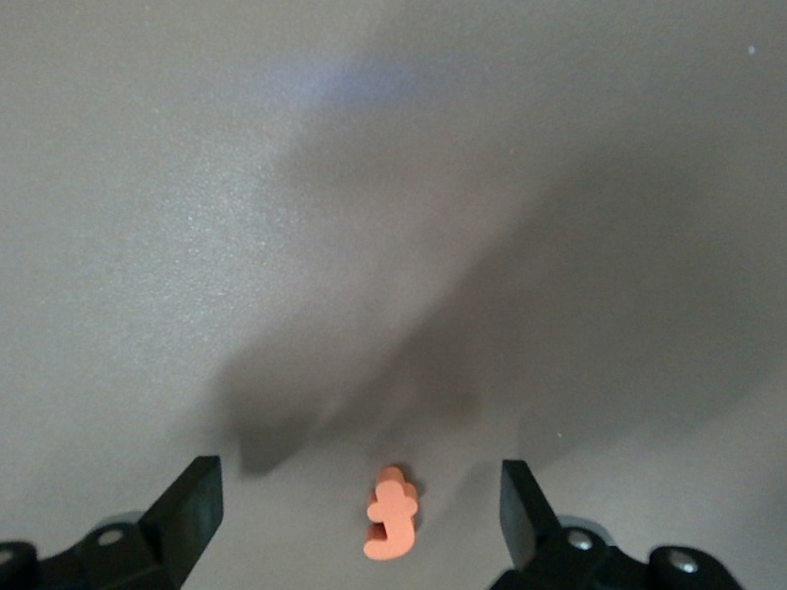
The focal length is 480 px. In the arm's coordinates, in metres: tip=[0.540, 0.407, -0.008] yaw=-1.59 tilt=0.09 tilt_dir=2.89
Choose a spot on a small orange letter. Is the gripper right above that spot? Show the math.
Small orange letter: at (391, 509)
Where the gripper would land: (365, 470)
Gap right in the picture: about 0.009 m
Gap up in the picture: about -0.007 m
Picture right, in the arm's axes = (cos(yaw), sin(yaw)) = (cos(-1.59), sin(-1.59)) = (-0.019, -1.000)
Picture up, in the arm's axes = (-sin(yaw), cos(yaw)) = (1.000, -0.019)
Move = gap right * picture right + gap up * picture up = 0.009 * (-0.019, -1.000) + (-0.007) * (1.000, -0.019) = (-0.007, -0.009) m
Target = tip + move = (0.540, 0.407) + (-0.007, -0.009) = (0.533, 0.398) m
Distance to move = sqrt((-0.007)^2 + (-0.009)^2) = 0.011 m
Lined up (within 0.02 m)? 0.011 < 0.02, so yes
